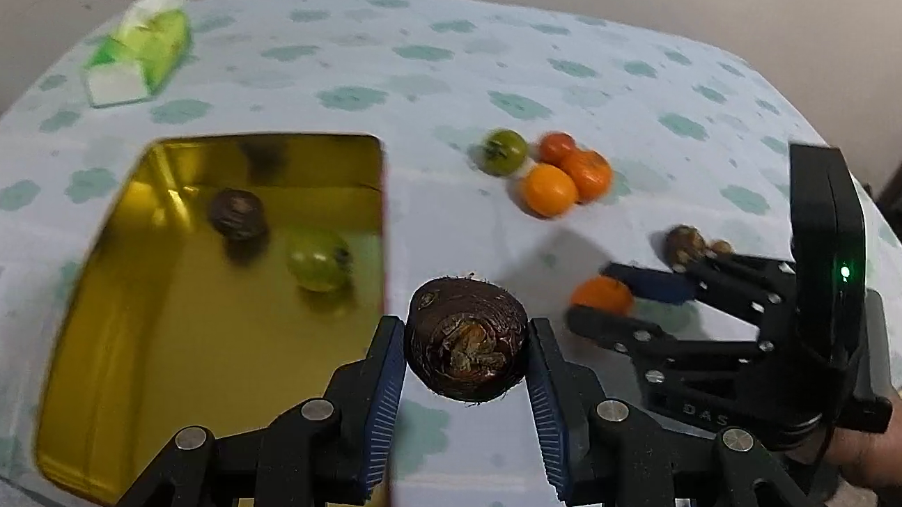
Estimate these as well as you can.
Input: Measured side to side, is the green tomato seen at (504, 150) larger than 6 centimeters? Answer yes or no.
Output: No
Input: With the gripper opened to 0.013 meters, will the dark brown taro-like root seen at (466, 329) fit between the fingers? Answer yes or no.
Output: No
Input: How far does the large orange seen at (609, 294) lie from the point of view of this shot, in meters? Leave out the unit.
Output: 0.224
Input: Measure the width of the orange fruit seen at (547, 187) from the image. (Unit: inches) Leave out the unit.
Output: 1.5
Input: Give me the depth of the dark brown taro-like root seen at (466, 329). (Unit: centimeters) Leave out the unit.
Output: 10.4
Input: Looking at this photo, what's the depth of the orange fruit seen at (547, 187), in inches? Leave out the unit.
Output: 11.7
